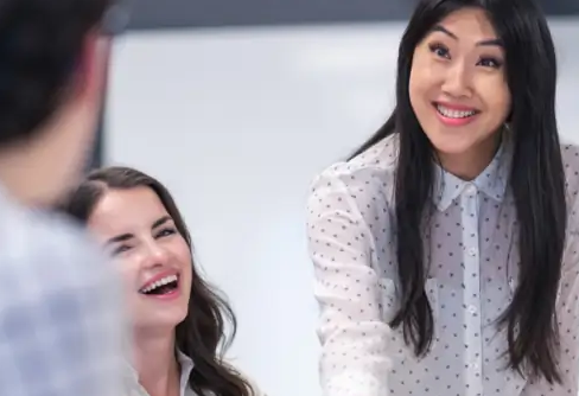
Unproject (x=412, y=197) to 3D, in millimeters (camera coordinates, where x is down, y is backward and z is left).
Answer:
(-1, -2458, -206)

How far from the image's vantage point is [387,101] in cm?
493

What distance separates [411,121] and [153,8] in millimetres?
2867

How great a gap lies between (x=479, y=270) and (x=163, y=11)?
2946mm

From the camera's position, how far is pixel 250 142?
5.08m

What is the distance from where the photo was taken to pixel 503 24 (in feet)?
7.92

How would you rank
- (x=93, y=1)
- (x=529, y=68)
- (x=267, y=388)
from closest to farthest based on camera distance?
(x=93, y=1) → (x=529, y=68) → (x=267, y=388)

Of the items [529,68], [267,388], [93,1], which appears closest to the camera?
[93,1]

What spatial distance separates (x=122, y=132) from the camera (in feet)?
16.9

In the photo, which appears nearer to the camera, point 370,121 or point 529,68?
point 529,68

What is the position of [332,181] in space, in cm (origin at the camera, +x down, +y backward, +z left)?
(-3, -241, -7)

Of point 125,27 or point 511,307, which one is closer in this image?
point 511,307

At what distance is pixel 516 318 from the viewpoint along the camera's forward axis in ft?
7.96

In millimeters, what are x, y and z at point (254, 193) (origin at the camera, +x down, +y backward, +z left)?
(-14, -5057, 119)

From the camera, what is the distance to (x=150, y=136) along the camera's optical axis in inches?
202

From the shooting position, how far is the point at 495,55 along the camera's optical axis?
2420mm

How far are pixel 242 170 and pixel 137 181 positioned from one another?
2.51 meters

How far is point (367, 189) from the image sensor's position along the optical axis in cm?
244

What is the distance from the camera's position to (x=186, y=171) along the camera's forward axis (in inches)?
201

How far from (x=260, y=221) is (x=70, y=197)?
2.52 meters

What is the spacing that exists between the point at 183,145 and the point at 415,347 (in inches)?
108

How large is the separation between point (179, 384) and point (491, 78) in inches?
29.4

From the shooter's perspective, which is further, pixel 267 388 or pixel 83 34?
pixel 267 388
